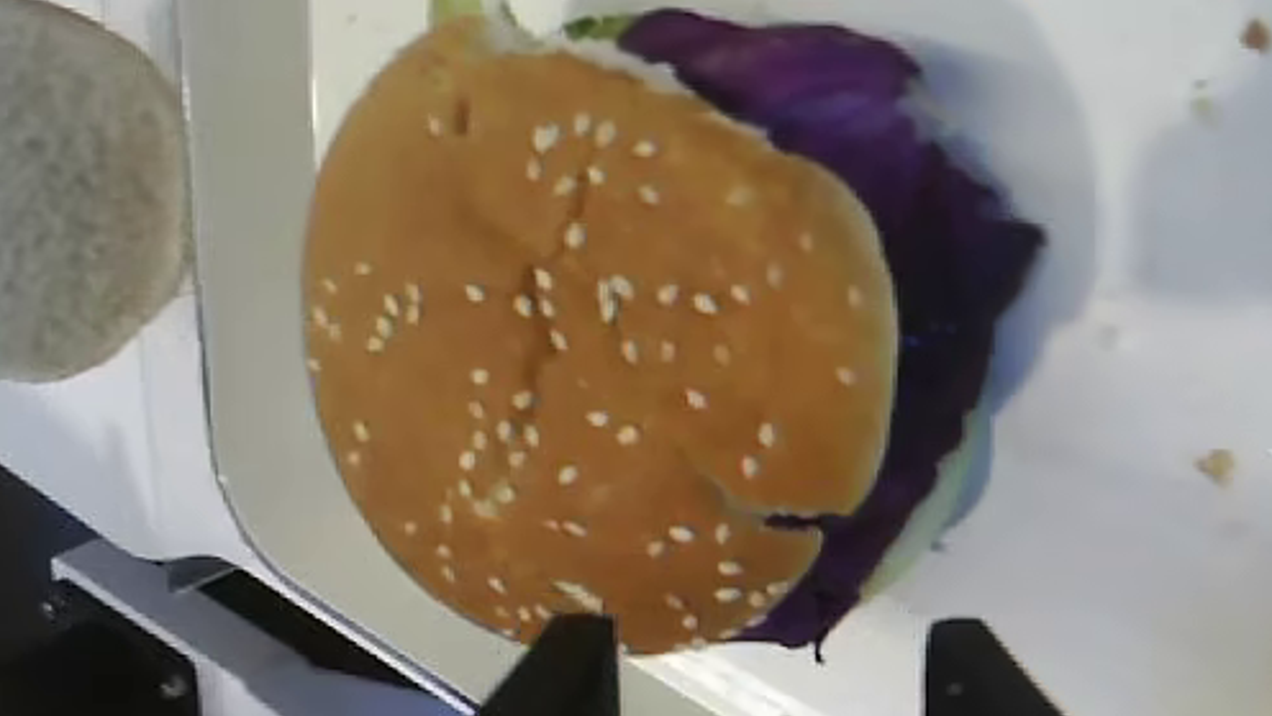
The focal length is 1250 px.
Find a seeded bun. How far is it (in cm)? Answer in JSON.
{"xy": [603, 329], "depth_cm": 15.7}
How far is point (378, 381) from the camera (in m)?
0.177
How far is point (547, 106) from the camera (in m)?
0.156
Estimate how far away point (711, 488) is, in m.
0.158
